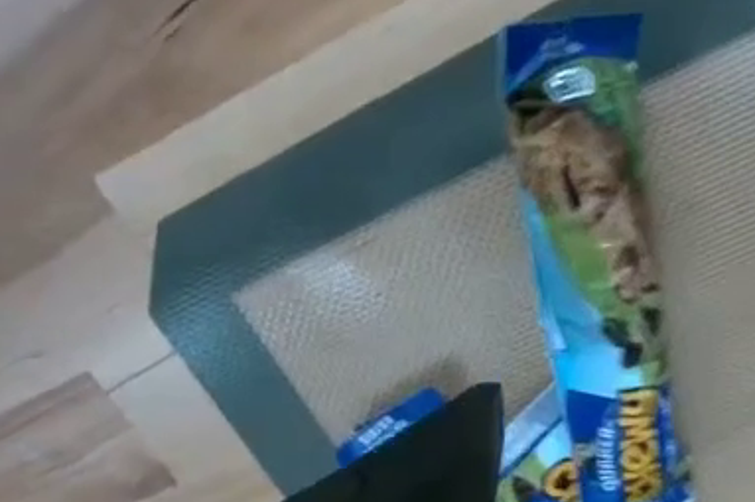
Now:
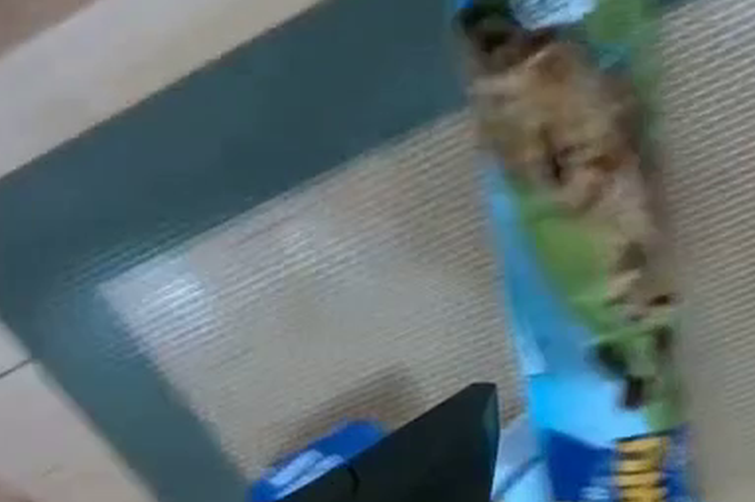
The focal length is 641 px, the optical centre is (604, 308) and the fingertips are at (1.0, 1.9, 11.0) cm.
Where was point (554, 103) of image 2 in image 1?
[570, 151]
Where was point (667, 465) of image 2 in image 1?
[657, 412]
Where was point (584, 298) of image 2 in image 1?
[593, 287]
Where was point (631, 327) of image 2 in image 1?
[627, 307]
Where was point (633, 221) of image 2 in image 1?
[627, 230]
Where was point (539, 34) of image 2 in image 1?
[561, 106]
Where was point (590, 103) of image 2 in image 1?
[594, 150]
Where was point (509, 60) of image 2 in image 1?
[539, 124]
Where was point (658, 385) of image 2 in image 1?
[648, 350]
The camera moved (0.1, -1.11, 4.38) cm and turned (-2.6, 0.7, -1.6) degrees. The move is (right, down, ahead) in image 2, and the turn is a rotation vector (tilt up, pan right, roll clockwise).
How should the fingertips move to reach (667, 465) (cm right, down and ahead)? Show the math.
Same point in image 1: (657, 412)
Lens distortion: small
Without the rotation = (657, 412) rotated by (2.6, -0.7, 1.6) degrees = (646, 384)
Shift in y = 384 - 465 = -81 px
Pixels from centre = 384 - 308 = 76 px
Depth = (focal length * move down - pixels from centre * move ahead) / shift = (641 * (-1.11) - 76 * 4.38) / (-81) = (-711.51 - 332.88) / (-81) = -1044.39 / (-81) = 12.9 cm
Right of the camera = (x - centre x) * depth / focal length = (667 - 604) * 12.9 / 641 = 1.3 cm
Down from the camera = (y - centre y) * depth / focal length = (465 - 308) * 12.9 / 641 = 3.2 cm
Offset = (right, down, depth) - fingertips = (1.3, 3.2, 12.9) - (1.0, 1.9, 11.0) = (0.3, 1.3, 1.9) cm
Between the fingers? maybe
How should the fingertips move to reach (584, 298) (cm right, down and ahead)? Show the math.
Same point in image 1: (593, 287)
Lens distortion: small
Without the rotation = (593, 287) rotated by (2.6, -0.7, 1.6) degrees = (586, 257)
Shift in y = 257 - 298 = -41 px
Pixels from centre = 257 - 308 = -51 px
Depth = (focal length * move down - pixels from centre * move ahead) / shift = (641 * (-1.11) - (-51) * 4.38) / (-41) = (-711.51 - (-223.38)) / (-41) = -488.13 / (-41) = 11.9 cm
Right of the camera = (x - centre x) * depth / focal length = (584 - 604) * 11.9 / 641 = -0.4 cm
Down from the camera = (y - centre y) * depth / focal length = (298 - 308) * 11.9 / 641 = -0.2 cm
Offset = (right, down, depth) - fingertips = (-0.4, -0.2, 11.9) - (1.0, 1.9, 11.0) = (-1.4, -2.1, 0.9) cm
Between the fingers? no
